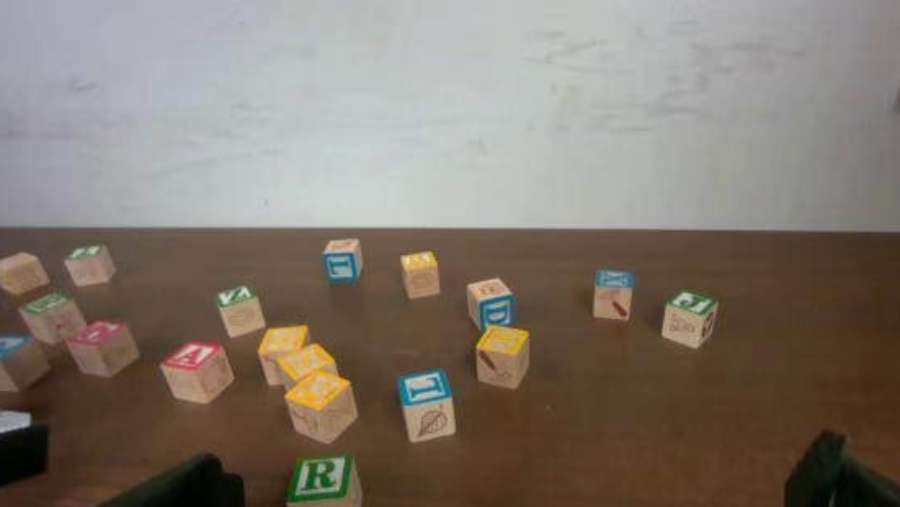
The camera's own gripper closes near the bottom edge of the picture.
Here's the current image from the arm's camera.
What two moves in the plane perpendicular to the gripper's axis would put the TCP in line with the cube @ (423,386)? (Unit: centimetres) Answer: Left: 4.2 cm and down: 12.3 cm.
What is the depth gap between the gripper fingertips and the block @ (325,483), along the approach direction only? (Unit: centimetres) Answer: Approx. 13.6 cm.
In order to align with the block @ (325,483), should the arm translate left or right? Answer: Left.
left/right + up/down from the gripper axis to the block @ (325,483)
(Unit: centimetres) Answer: Left: 8.5 cm and down: 13.3 cm.
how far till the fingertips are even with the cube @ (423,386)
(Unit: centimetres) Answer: Approx. 21.0 cm.
